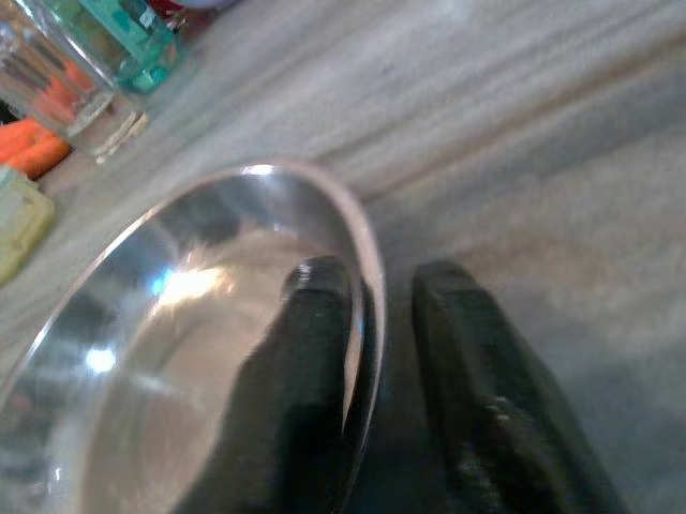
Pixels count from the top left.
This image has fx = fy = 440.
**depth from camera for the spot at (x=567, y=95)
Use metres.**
0.118 metres

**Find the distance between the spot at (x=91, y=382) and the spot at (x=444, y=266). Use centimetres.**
15.4 centimetres

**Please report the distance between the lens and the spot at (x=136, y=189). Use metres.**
0.285 metres

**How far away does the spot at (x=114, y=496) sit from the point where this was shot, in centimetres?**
14.3 centimetres

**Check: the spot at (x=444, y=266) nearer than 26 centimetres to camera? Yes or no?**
yes

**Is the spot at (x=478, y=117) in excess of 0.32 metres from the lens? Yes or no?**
no

